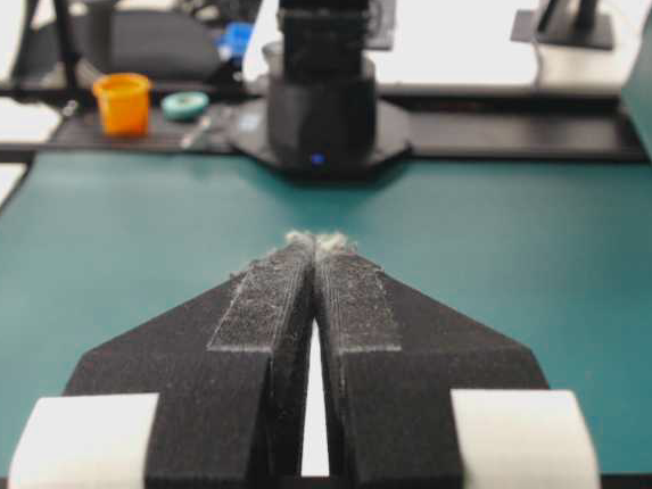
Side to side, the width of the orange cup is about 6 centimetres.
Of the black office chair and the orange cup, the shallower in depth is the orange cup.
